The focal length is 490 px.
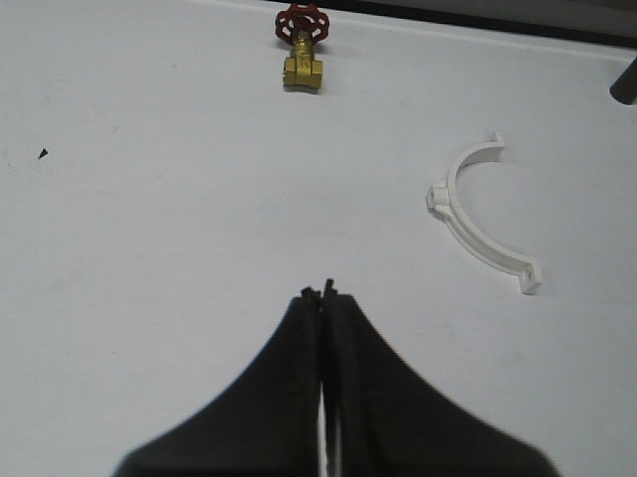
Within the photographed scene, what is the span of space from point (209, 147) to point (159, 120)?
1.93 inches

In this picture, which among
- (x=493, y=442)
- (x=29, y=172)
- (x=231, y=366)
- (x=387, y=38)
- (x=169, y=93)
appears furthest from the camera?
(x=387, y=38)

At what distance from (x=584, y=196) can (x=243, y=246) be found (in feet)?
1.013

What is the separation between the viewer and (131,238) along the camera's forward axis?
345 millimetres

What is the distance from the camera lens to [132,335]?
0.309 m

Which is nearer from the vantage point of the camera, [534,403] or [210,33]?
[534,403]

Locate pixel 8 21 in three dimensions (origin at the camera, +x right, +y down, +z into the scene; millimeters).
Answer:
(-280, -176, 441)

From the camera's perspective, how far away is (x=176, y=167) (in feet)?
1.262

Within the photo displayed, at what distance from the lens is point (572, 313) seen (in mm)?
371

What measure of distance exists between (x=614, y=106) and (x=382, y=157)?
28.4cm

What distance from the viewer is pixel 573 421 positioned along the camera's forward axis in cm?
32.5

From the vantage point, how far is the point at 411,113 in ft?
1.525

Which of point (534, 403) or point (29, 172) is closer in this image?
point (534, 403)

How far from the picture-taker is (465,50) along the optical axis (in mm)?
535

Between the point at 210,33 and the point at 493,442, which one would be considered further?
the point at 210,33

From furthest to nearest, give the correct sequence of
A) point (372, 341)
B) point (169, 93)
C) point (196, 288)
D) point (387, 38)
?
point (387, 38), point (169, 93), point (196, 288), point (372, 341)

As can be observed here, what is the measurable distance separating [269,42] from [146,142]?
0.565 feet

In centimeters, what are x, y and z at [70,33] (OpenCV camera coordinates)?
(-22.6, -16.6, 44.6)

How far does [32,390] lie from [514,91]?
1.601 feet

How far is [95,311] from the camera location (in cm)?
31.3

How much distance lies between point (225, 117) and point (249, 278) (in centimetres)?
15.5

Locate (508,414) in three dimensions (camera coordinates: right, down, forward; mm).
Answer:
(123, 129, 320)

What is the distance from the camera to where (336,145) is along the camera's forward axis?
42.6 centimetres
